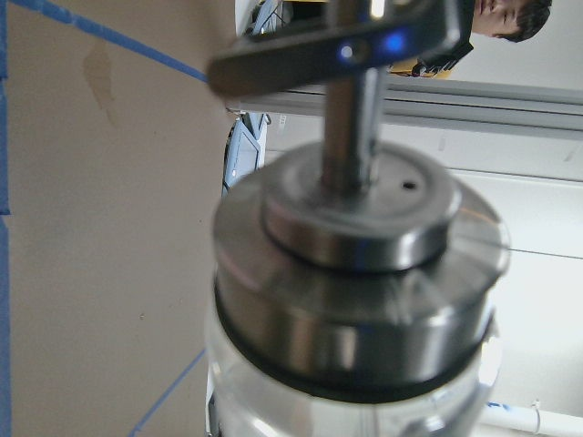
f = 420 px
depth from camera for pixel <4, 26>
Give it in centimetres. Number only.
23.8

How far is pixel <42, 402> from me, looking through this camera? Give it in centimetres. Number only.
31.0

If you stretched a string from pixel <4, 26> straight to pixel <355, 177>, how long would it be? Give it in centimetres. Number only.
22.6

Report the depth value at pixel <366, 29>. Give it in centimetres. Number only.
12.4

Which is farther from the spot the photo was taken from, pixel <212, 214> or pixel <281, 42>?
pixel <212, 214>

